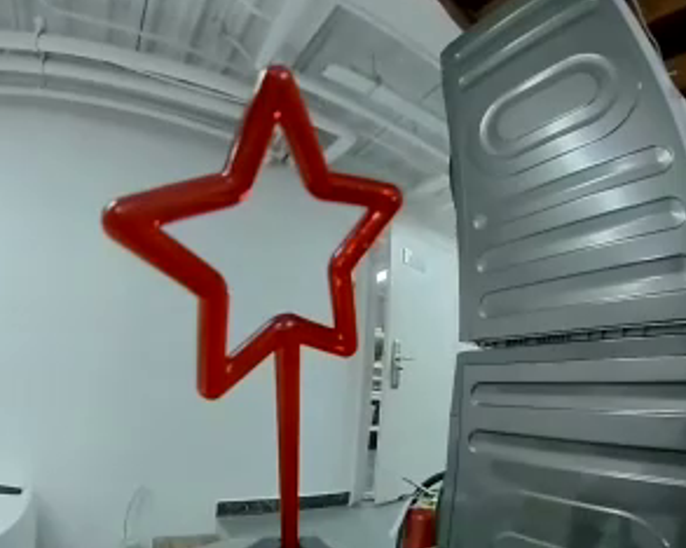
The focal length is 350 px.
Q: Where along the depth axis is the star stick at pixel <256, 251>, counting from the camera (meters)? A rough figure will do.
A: Roughly 2.1 meters.
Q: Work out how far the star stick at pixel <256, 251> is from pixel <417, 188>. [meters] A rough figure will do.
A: Roughly 1.4 meters.
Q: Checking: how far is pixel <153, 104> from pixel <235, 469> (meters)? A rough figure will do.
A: Roughly 2.2 meters.
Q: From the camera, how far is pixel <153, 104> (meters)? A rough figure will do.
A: Roughly 1.9 meters.
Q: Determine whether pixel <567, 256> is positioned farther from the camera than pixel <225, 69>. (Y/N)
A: N.
